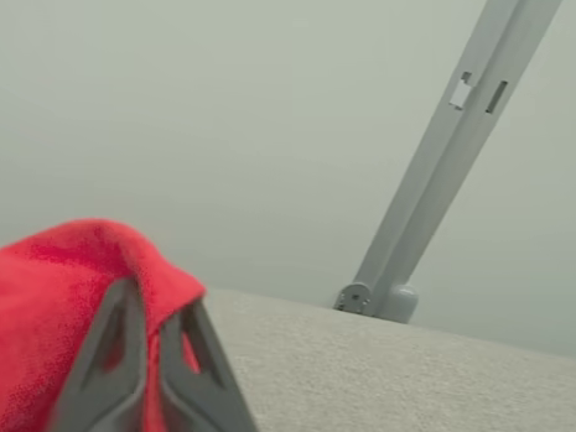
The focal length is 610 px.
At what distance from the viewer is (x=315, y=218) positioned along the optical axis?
0.563 metres

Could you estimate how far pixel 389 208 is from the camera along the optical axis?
572mm

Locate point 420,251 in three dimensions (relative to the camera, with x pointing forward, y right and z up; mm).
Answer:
(602, 119, -35)

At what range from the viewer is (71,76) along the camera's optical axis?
473 millimetres

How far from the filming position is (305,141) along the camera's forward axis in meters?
0.534

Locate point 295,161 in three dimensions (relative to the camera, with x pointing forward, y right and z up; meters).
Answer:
(0.538, 0.005, 0.045)

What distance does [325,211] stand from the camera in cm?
56.2

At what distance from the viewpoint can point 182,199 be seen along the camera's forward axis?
0.532 metres

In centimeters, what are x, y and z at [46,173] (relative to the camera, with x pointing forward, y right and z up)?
(50.1, -20.6, 3.8)

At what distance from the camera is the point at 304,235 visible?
56.8 cm

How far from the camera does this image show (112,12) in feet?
1.522

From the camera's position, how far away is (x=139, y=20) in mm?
469

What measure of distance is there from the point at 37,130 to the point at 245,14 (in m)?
0.192
